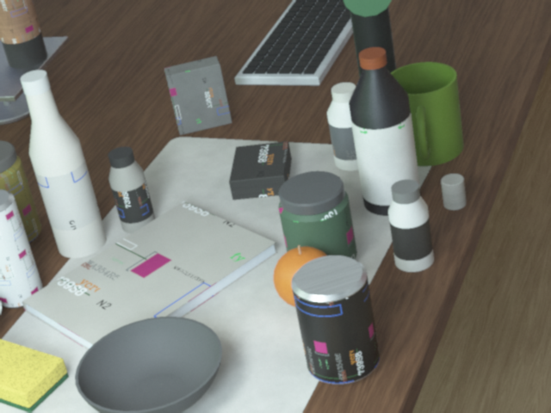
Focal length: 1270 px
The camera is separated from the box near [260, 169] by 5.2 ft.
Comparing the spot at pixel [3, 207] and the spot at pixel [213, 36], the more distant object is the spot at pixel [213, 36].
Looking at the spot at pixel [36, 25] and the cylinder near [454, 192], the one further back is the spot at pixel [36, 25].
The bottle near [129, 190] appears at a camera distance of 5.0 ft.
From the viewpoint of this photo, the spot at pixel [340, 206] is 4.5 ft away.
